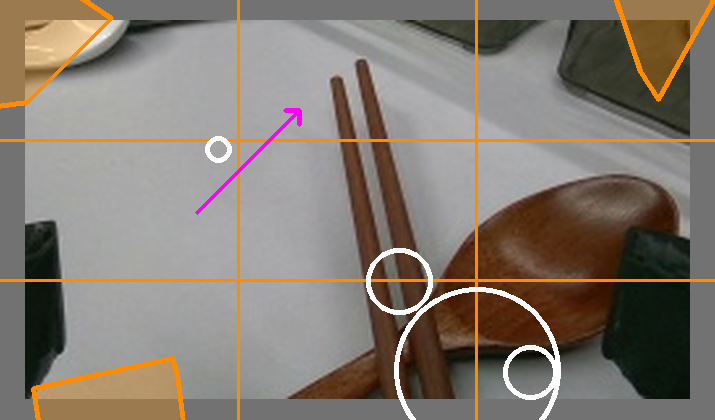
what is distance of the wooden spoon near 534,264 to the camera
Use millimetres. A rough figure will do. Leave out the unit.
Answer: 156
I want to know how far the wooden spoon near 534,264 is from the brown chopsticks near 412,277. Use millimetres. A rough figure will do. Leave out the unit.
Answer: 33
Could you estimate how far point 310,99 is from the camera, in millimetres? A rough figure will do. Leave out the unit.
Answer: 225
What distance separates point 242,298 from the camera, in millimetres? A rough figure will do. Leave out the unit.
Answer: 165
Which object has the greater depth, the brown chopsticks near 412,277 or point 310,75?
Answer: point 310,75
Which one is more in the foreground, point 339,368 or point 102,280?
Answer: point 339,368
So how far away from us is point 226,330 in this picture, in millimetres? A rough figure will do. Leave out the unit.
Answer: 158
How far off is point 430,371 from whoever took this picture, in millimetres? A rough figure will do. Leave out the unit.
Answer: 132
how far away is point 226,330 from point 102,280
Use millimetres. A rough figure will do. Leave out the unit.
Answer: 47
